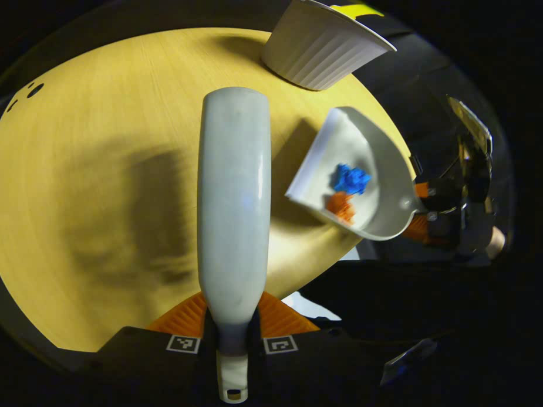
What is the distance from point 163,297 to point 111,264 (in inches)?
2.62

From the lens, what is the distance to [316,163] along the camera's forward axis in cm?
23.8

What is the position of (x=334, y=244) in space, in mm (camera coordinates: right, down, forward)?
(92, 66, 254)

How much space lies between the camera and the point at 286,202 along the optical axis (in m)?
0.228

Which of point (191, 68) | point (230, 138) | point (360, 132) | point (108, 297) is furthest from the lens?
point (360, 132)

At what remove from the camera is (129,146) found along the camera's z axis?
5.86 inches

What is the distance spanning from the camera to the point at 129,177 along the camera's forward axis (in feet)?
0.481

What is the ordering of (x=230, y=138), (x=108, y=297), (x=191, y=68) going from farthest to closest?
(x=191, y=68) > (x=108, y=297) > (x=230, y=138)

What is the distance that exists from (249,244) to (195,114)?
0.195 meters

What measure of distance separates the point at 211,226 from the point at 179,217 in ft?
0.353

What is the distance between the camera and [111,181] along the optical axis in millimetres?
136

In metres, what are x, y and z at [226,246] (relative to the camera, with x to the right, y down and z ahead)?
(-0.020, 0.022, 0.079)

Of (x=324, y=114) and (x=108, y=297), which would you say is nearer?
(x=108, y=297)

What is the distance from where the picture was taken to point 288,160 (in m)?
0.237

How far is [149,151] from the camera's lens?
0.160 metres

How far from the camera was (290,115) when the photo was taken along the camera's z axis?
25.6 cm

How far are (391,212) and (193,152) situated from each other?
0.293m

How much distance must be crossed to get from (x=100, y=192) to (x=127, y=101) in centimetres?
13.6

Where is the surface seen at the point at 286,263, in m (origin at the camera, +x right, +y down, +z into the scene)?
(0.021, 0.082, 0.216)

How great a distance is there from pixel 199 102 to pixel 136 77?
0.115 m

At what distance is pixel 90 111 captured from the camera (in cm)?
12.0

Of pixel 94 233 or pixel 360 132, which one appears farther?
pixel 360 132
